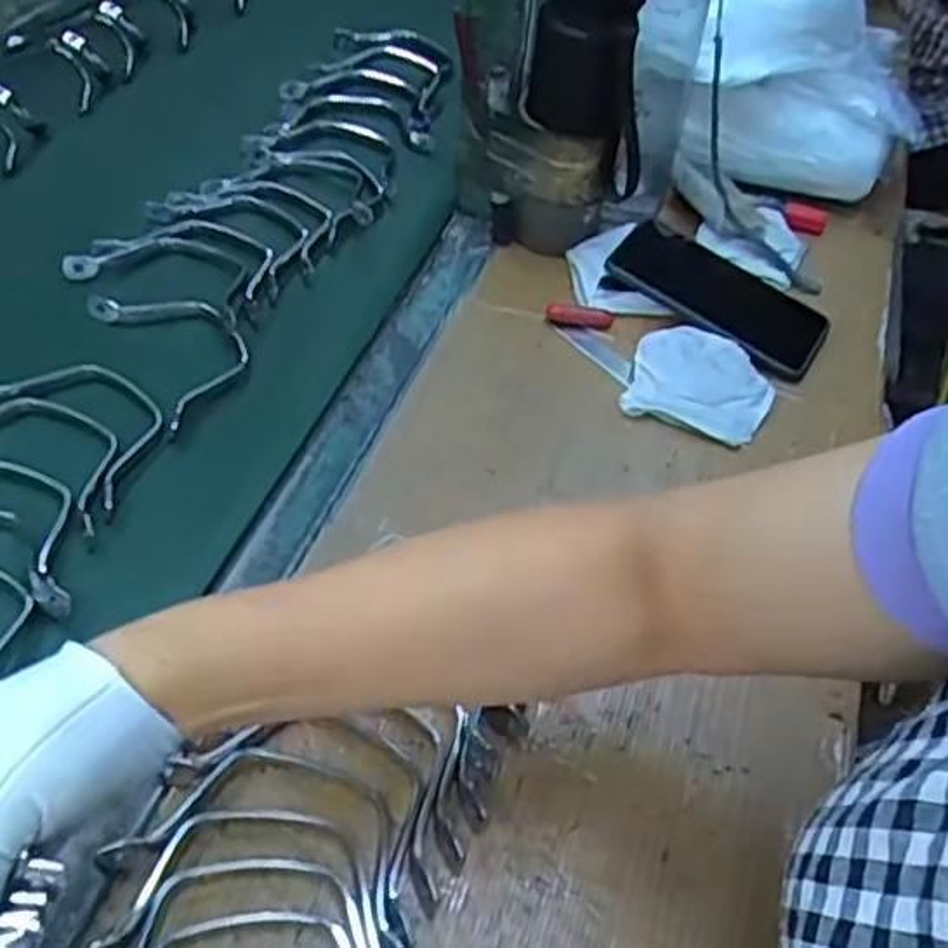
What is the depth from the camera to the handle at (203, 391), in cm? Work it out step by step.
Edges: (91, 296), (178, 431)
Actual span across the view: about 10.9 cm
Apparent span = sqrt((178 - 91)^2 + (431 - 296)^2) = 161 px
Focal length: about 970 px
Distance from the camera = focal length * actual span / apparent span = 970 * 10.9 / 161 = 65.7 cm
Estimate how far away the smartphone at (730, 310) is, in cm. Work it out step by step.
Edges: (621, 242), (816, 355)
Actual span across the view: about 17.1 cm
Apparent span = sqrt((816 - 621)^2 + (355 - 242)^2) = 225 px
Distance from the camera = focal length * actual span / apparent span = 970 * 17.1 / 225 = 73.7 cm
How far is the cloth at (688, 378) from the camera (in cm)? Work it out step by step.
Edges: (633, 359), (773, 403)
Actual span across the view: about 10.2 cm
Apparent span = sqrt((773 - 633)^2 + (403 - 359)^2) = 147 px
Distance from the camera = focal length * actual span / apparent span = 970 * 10.2 / 147 = 67.3 cm
